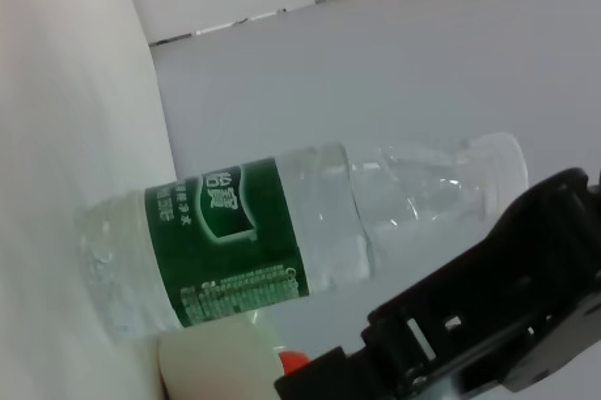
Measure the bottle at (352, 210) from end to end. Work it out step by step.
Real size ≈ 17.6 cm
Opposite edges: (86, 277), (525, 167)
Apparent size = √((525 - 86)² + (277 - 167)²) = 453 px
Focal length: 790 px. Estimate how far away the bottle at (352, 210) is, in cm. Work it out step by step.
Distance = focal length × real size / apparent size = 790 × 17.6 / 453 = 30.7 cm
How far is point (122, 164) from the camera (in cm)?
46.6
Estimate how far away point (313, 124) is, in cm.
77.6
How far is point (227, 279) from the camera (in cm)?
30.4
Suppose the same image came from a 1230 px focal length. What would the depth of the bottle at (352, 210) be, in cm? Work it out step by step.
Distance = focal length × real size / apparent size = 1230 × 17.6 / 453 = 47.8 cm
